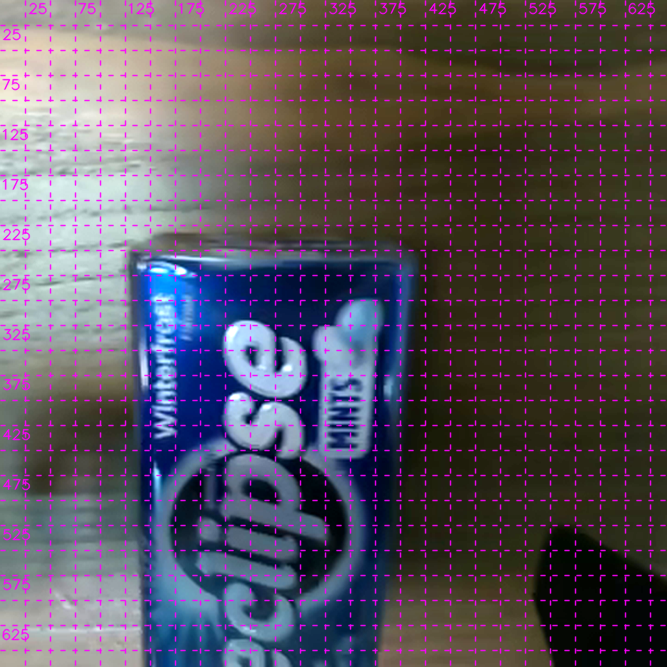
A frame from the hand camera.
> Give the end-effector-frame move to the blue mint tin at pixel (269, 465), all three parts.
For the tool tip to get to the blue mint tin at pixel (269, 465), move it 0.002 m right, 0.020 m up and 0.008 m back.
